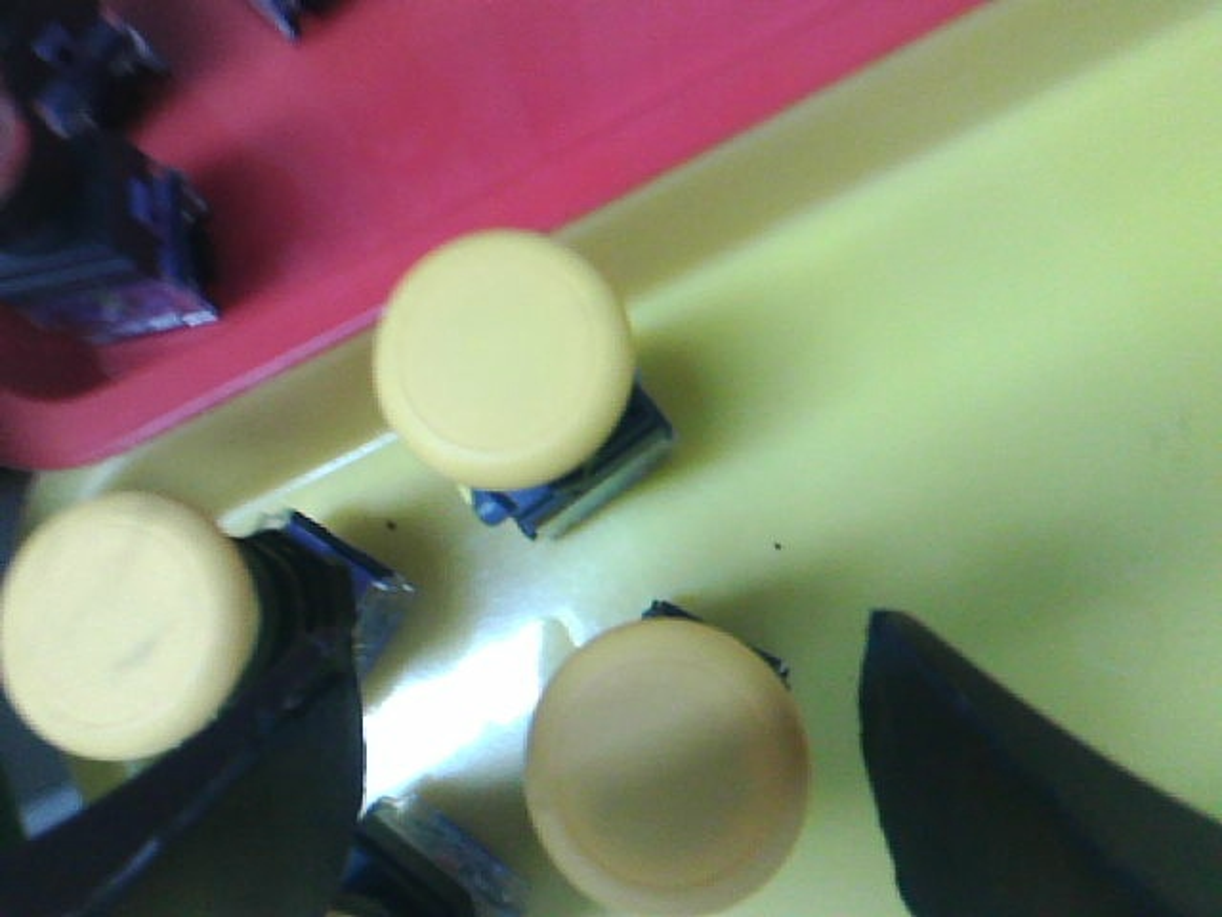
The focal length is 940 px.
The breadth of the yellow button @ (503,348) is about 39 mm.
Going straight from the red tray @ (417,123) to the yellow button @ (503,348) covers 116 mm.
